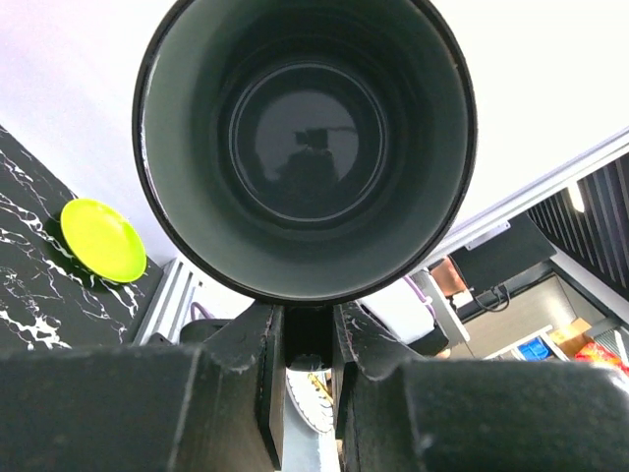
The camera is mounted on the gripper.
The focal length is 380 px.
How far into the scene is the spot at [77, 456], counting from the camera?
[1] 2.8 centimetres [2] 4.1 centimetres
1
Which is further into the scene, the spot at [586, 324] or the spot at [354, 101]?
[1] the spot at [586, 324] [2] the spot at [354, 101]
1
Which one is more in the foreground, the spot at [240, 172] or the spot at [551, 284]?
[1] the spot at [240, 172] [2] the spot at [551, 284]
1
What's the camera depth reading for the spot at [295, 291]?
[1] 21.2 centimetres [2] 11.4 centimetres
2
depth from camera for the spot at [334, 276]
[1] 18.5 centimetres [2] 8.0 centimetres [3] 12.1 centimetres [4] 28.2 centimetres
3
I want to know how far the spot at [334, 276] is from the spot at [586, 324].
[1] 766.8 centimetres [2] 2556.9 centimetres [3] 1400.2 centimetres [4] 419.9 centimetres
4
Say how far the spot at [551, 284] is from the spot at [354, 101].
[1] 472.3 centimetres [2] 331.3 centimetres [3] 673.5 centimetres
1
